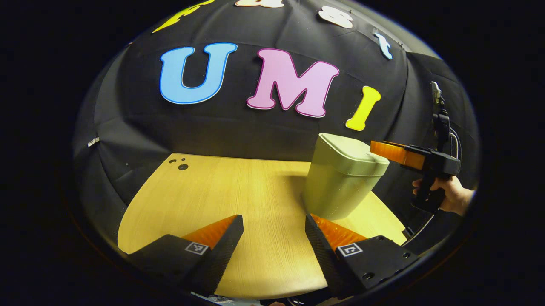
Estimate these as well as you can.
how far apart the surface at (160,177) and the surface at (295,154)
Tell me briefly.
~0.654 m
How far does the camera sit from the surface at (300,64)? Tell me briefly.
Its depth is about 0.391 m.
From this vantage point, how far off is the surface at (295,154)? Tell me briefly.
Maybe 0.668 m.
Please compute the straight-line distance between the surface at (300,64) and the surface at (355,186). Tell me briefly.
Around 0.502 m.
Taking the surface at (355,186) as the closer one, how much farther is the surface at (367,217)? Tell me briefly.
0.090 m.
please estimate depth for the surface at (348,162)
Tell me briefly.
That's 0.280 m.
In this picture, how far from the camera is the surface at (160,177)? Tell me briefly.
The depth is 0.443 m.
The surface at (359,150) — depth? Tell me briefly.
It's about 0.330 m away.
